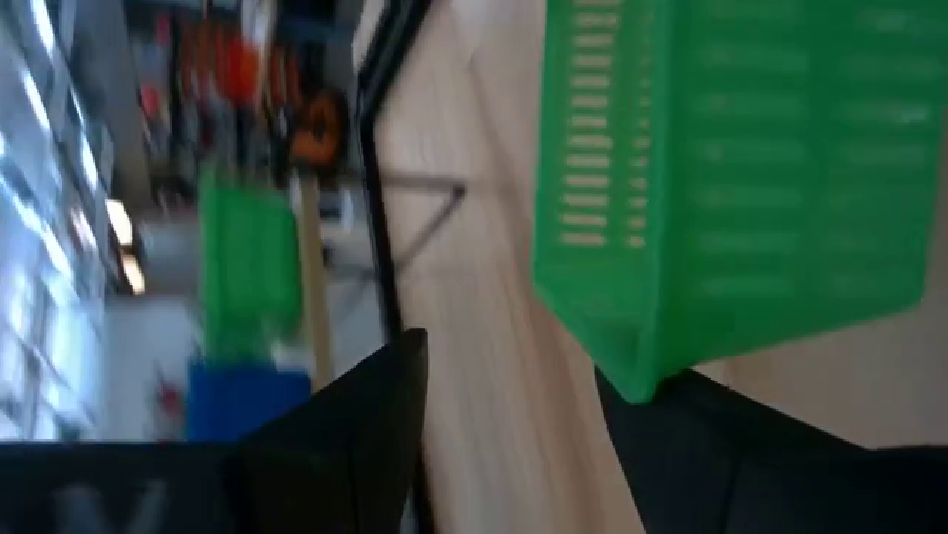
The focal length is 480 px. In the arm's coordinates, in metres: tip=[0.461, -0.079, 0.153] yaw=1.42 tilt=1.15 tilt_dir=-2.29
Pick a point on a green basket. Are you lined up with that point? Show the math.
Green basket: pixel (252, 294)
Going straight down, the gripper lands at: (859, 352)
Offset right in the picture: about -0.272 m
Offset up in the picture: about 0.042 m
Picture right, in the arm's axes = (cos(yaw), sin(yaw)) = (cos(1.42), sin(1.42)) = (0.150, 0.989)
Picture up, in the arm's axes = (-sin(yaw), cos(yaw)) = (-0.989, 0.150)
Move = offset right * picture right + offset up * picture up = -0.272 * (0.150, 0.989) + 0.042 * (-0.989, 0.150) = (-0.082, -0.263) m
New position = tip + move = (0.461, -0.079) + (-0.082, -0.263) = (0.379, -0.342) m
Length of the move = sqrt((-0.082)^2 + (-0.263)^2) = 0.275 m
Lined up (within 0.02 m)? 0.275 >= 0.02, so no
